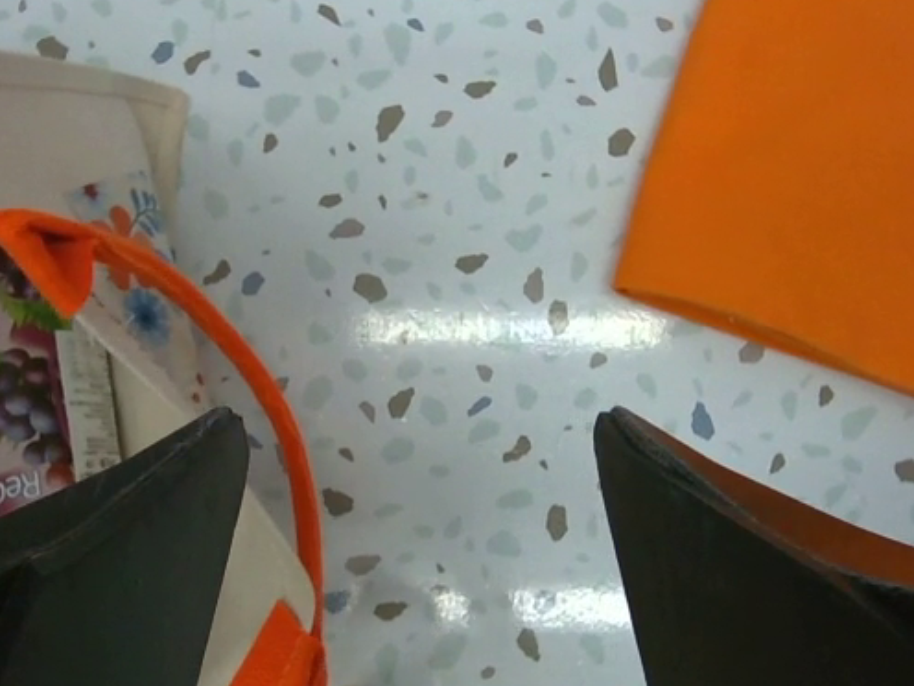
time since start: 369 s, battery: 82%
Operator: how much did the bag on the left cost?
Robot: i can't tell what it cost from the photo.
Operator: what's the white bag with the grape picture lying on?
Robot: it's lying on a pale speckled surface.
Operator: Figure out the distance from the fingertips to the flat folded orange cloth at (824, 142).
Robot: around 36.5 cm
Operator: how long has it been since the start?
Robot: it's been 369 seconds since the start.
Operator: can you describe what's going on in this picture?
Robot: a gripper with two dark fingers is hovering over a shiny white surface with grey, brown and blue specks. on the left there's a cream bag with orange trim and pictures of grapes and flowers, and on the right there's a flat piece of orange material. light is reflecting off the surface in the middle.
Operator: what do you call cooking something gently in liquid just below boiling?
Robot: simmering
